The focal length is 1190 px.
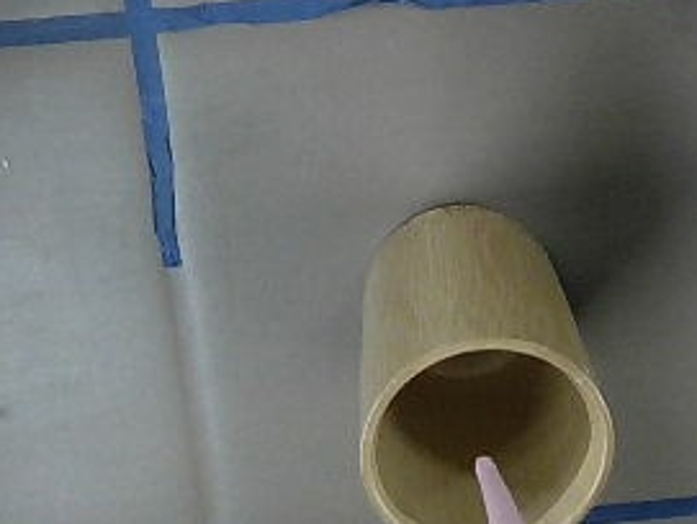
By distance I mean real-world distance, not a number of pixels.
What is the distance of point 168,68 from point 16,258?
0.338 ft

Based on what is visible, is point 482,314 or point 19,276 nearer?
point 482,314

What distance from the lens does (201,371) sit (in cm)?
51.6

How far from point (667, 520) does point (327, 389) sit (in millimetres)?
167

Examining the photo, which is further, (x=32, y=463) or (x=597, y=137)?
(x=32, y=463)

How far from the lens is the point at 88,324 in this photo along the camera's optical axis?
51.0 cm

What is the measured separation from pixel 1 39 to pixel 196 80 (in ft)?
0.247

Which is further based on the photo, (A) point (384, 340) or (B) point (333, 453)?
(B) point (333, 453)

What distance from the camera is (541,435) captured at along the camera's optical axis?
1.442 ft

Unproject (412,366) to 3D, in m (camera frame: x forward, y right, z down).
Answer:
(0.370, 0.020, 0.032)

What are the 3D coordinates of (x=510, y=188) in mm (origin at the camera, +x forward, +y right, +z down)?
(481, 66, -30)

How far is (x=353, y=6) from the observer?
0.457 meters

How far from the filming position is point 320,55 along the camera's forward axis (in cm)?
46.5

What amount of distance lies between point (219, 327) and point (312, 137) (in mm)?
92

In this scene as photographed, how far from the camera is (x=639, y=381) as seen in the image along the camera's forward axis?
1.677ft

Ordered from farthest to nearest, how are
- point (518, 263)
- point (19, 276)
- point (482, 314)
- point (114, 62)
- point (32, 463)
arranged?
point (32, 463) > point (19, 276) > point (114, 62) > point (518, 263) > point (482, 314)

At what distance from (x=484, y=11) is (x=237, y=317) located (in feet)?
0.538

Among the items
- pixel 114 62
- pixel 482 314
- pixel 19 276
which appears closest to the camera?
pixel 482 314

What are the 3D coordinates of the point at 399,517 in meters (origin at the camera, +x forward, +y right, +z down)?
(0.393, 0.017, 0.083)

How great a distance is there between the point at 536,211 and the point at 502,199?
0.015m

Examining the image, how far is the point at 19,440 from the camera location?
1.743 feet

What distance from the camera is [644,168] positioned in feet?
1.562

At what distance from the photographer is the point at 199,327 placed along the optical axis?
1.669 feet
